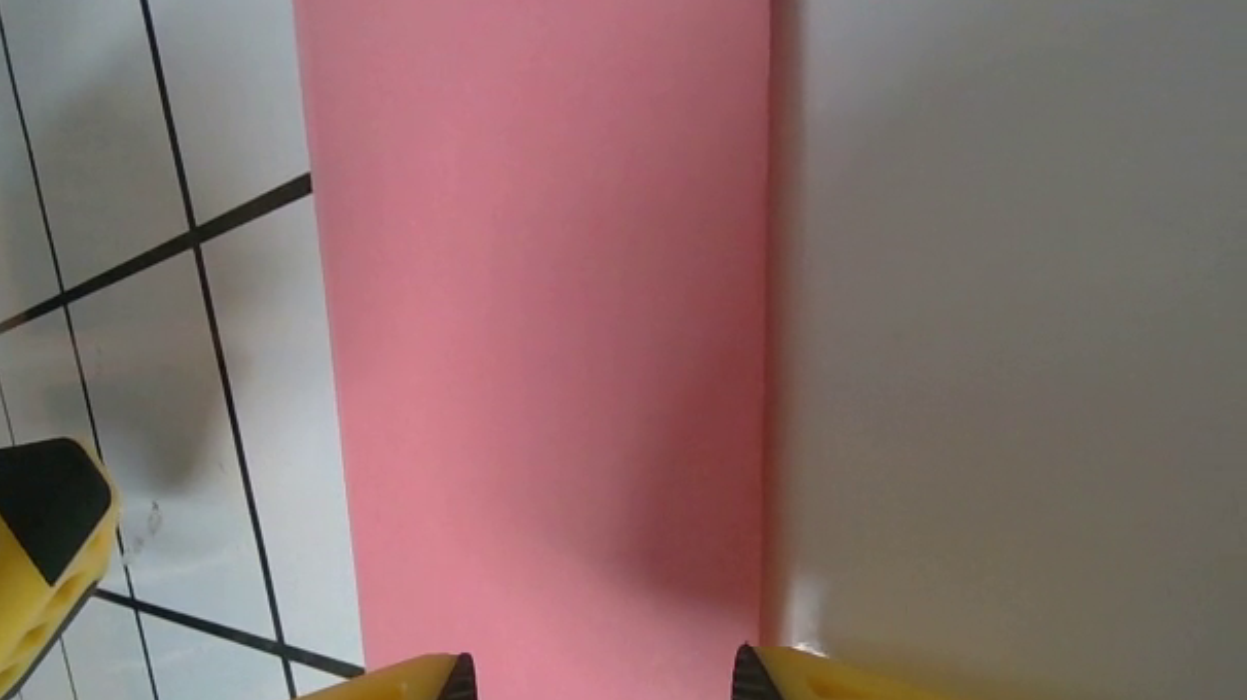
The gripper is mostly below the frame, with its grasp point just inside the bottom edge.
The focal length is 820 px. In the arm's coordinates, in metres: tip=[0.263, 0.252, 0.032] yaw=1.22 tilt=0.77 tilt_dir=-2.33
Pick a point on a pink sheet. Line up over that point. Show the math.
Pink sheet: pixel (536, 62)
Going straight down, the gripper lands at: (709, 626)
Gap right in the image: about -0.026 m
Gap up in the image: about 0.075 m
Image right, in the arm's axes = (cos(yaw), sin(yaw)) = (cos(1.22), sin(1.22)) = (0.344, 0.939)
Image up, in the arm's axes = (-sin(yaw), cos(yaw)) = (-0.939, 0.344)
Move = gap right * image right + gap up * image up = -0.026 * (0.344, 0.939) + 0.075 * (-0.939, 0.344) = (-0.079, 0.001) m
Target = tip + move = (0.263, 0.252) + (-0.079, 0.001) = (0.184, 0.253) m
Distance to move = sqrt((-0.079)^2 + 0.001^2) = 0.079 m
Lined up to begin with (within 0.02 m)? 0.079 >= 0.02, so no
